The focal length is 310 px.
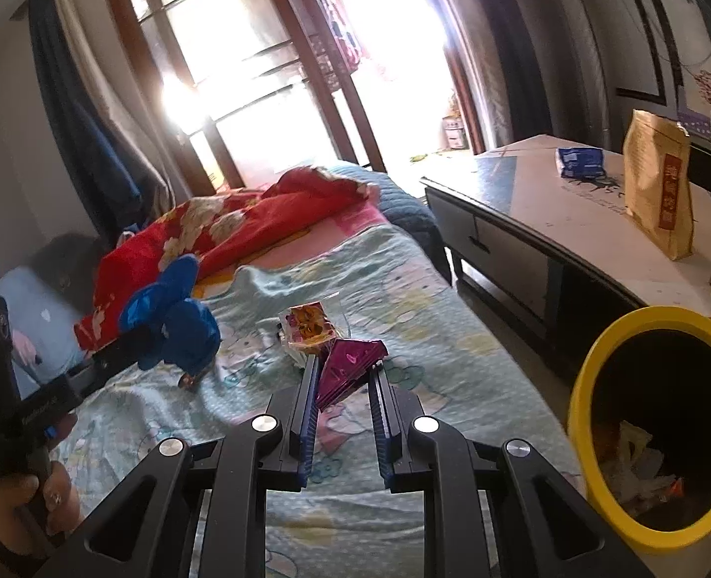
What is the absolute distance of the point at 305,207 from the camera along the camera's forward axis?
592 mm

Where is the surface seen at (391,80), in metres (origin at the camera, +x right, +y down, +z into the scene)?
(0.301, -1.662, 2.022)

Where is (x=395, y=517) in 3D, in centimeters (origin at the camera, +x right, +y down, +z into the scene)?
(2.7, 14.4, 15.3)

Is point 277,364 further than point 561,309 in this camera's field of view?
No

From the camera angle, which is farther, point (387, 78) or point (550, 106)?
point (387, 78)

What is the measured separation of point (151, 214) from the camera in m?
1.137

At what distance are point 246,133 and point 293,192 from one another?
3.689ft

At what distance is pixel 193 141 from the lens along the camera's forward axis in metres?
1.383

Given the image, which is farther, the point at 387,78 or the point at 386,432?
the point at 387,78

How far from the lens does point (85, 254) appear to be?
1202mm

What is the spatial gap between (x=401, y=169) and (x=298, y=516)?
278.5cm

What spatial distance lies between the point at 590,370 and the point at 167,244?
84.4cm

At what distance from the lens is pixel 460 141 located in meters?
2.589

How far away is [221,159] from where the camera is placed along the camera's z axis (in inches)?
57.80

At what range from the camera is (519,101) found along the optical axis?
132.6 cm

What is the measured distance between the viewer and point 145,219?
3.674 feet

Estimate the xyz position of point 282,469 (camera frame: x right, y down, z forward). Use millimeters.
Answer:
(-18, 46, 67)

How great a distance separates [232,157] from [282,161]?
295mm

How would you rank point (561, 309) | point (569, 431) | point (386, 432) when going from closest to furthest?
1. point (386, 432)
2. point (569, 431)
3. point (561, 309)

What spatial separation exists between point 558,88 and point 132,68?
2.550 metres

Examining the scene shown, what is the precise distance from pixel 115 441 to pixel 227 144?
1602mm

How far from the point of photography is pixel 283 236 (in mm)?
589

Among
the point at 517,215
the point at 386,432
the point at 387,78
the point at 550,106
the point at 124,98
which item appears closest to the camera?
the point at 386,432
